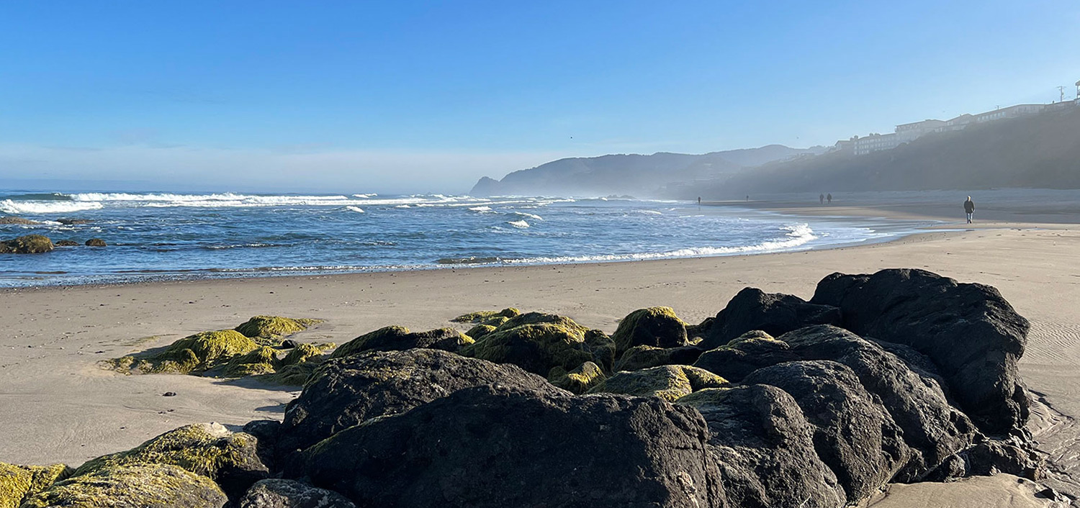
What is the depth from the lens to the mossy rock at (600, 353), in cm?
592.6
